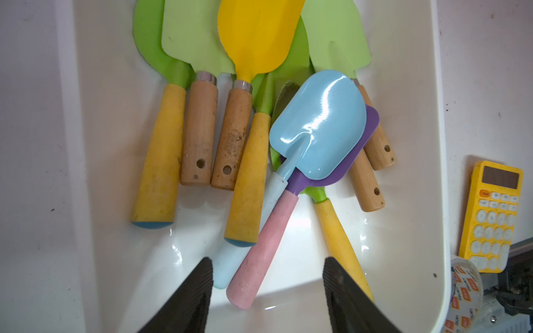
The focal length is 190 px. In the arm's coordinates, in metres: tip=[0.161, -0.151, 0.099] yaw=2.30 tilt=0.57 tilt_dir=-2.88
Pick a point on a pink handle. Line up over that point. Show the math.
Pink handle: at (261, 250)
Spot straight below the gripper: (252, 242)
Error right in the picture ≈ 0.012 m
Error up in the picture ≈ -0.016 m
Picture right, in the arm's axes = (cos(yaw), sin(yaw)) = (cos(2.30), sin(2.30)) = (-0.666, 0.746)
Picture up, in the arm's axes = (-sin(yaw), cos(yaw)) = (-0.746, -0.666)
Move = error right × picture right + error up × picture up = 0.012 × (-0.666, 0.746) + (-0.016) × (-0.746, -0.666) = (0.004, 0.020) m
New position = tip + move = (0.161, -0.151) + (0.004, 0.020) = (0.165, -0.131) m
Distance to move = √(0.004² + 0.020²) = 0.02040 m
Lined up before moving (within 0.02 m)? 0.02040 ≥ 0.02, so no
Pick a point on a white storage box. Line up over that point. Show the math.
White storage box: at (417, 145)
Spot straight below the gripper: (252, 242)
Error right in the picture ≈ 0.145 m
Error up in the picture ≈ 0.068 m
Picture right, in the arm's axes = (cos(yaw), sin(yaw)) = (cos(2.30), sin(2.30)) = (-0.666, 0.746)
Picture up, in the arm's axes = (-sin(yaw), cos(yaw)) = (-0.746, -0.666)
Move = error right × picture right + error up × picture up = 0.145 × (-0.666, 0.746) + 0.068 × (-0.746, -0.666) = (-0.147, 0.063) m
New position = tip + move = (0.161, -0.151) + (-0.147, 0.063) = (0.014, -0.088) m
Distance to move = √((-0.147)² + 0.063²) = 0.160 m
Lined up before moving (within 0.02 m)? 0.160 ≥ 0.02, so no
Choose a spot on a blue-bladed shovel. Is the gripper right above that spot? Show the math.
Blue-bladed shovel: at (317, 123)
Spot straight below the gripper: (252, 242)
Error right in the picture ≈ 0.058 m
Error up in the picture ≈ 0.084 m
Picture right, in the arm's axes = (cos(yaw), sin(yaw)) = (cos(2.30), sin(2.30)) = (-0.666, 0.746)
Picture up, in the arm's axes = (-sin(yaw), cos(yaw)) = (-0.746, -0.666)
Move = error right × picture right + error up × picture up = 0.058 × (-0.666, 0.746) + 0.084 × (-0.746, -0.666) = (-0.101, -0.013) m
New position = tip + move = (0.161, -0.151) + (-0.101, -0.013) = (0.060, -0.164) m
Distance to move = √((-0.101)² + (-0.013)²) = 0.102 m
Lined up (within 0.02 m)? 0.102 ≥ 0.02, so no
